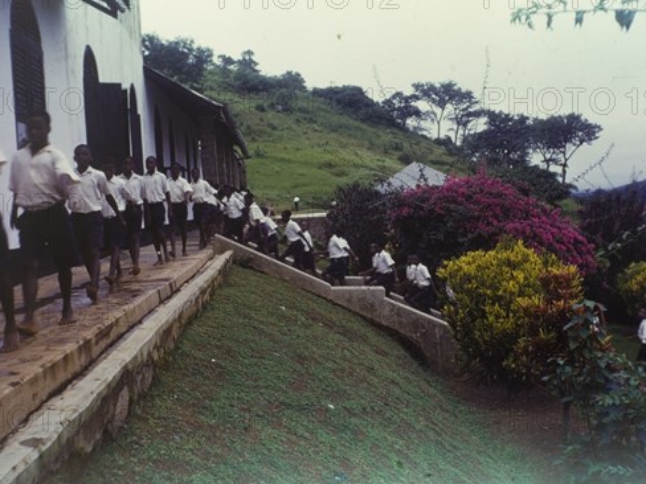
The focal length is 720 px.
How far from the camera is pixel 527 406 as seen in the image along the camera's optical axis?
9313mm

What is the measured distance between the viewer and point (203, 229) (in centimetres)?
1138

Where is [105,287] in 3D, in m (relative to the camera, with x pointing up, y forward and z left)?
(-0.43, 6.79, 2.03)

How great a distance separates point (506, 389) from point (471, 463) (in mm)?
3507

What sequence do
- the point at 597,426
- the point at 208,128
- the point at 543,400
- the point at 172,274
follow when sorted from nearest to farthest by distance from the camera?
1. the point at 597,426
2. the point at 172,274
3. the point at 543,400
4. the point at 208,128

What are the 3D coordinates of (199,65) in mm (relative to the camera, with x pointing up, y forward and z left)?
(10558, 43043, 7385)

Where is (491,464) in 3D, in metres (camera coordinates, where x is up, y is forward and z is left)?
(-2.10, 6.71, -1.59)

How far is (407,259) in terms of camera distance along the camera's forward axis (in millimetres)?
14250

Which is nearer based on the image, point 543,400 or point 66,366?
point 66,366

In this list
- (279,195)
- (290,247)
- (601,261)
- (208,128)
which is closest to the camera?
(601,261)

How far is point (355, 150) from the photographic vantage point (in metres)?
46.2

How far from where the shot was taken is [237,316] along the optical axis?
25.0 feet

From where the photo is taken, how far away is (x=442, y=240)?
12808mm

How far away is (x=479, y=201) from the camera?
1257 centimetres

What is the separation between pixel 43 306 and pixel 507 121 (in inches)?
614

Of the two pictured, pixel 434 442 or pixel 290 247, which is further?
pixel 290 247

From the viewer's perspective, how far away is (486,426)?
8.48 m

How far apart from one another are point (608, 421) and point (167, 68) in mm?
39407

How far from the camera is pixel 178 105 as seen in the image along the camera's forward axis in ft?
60.1

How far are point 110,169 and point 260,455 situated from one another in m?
4.30

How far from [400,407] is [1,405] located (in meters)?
4.52

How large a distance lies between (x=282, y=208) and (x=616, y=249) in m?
28.2
